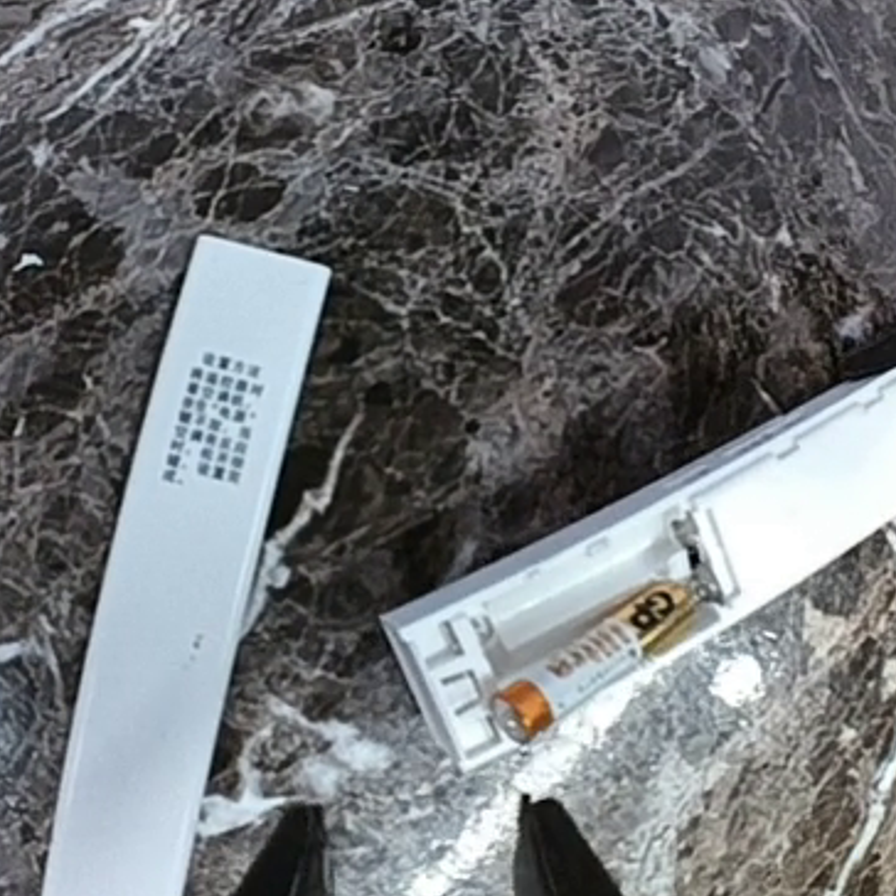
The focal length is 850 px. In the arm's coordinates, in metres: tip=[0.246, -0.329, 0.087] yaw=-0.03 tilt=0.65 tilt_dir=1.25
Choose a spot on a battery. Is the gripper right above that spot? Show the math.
Battery: pixel (653, 621)
Where the gripper would land: (346, 725)
Error right in the image ≈ 0.050 m
Error up in the image ≈ 0.022 m
Image right, in the arm's axes = (cos(yaw), sin(yaw)) = (cos(-0.03), sin(-0.03)) = (1.000, -0.030)
Image up, in the arm's axes = (-sin(yaw), cos(yaw)) = (0.030, 1.000)
Move = error right * image right + error up * image up = 0.050 * (1.000, -0.030) + 0.022 * (0.030, 1.000) = (0.051, 0.020) m
New position = tip + move = (0.246, -0.329) + (0.051, 0.020) = (0.297, -0.309) m
Distance to move = sqrt(0.051^2 + 0.020^2) = 0.055 m
Lined up (within 0.02 m)? 0.055 >= 0.02, so no
